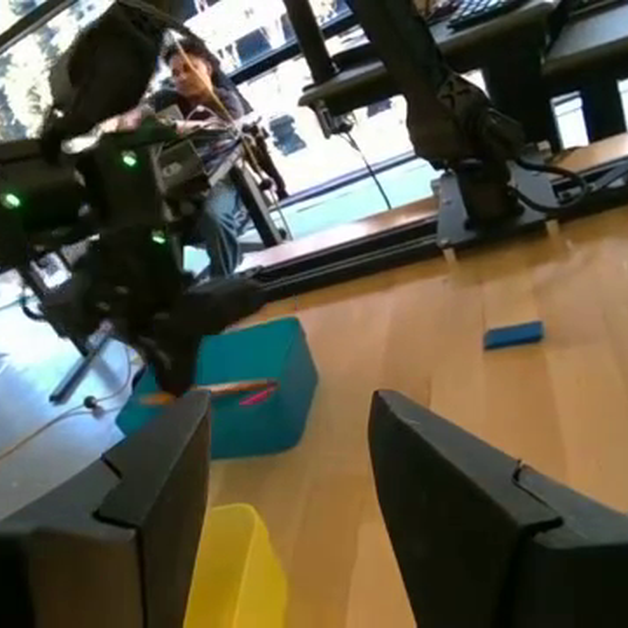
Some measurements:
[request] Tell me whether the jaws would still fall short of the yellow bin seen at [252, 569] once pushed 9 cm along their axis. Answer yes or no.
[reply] Yes.
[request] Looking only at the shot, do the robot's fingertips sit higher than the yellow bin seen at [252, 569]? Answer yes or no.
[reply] Yes.
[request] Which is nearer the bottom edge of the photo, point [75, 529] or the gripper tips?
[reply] Point [75, 529].
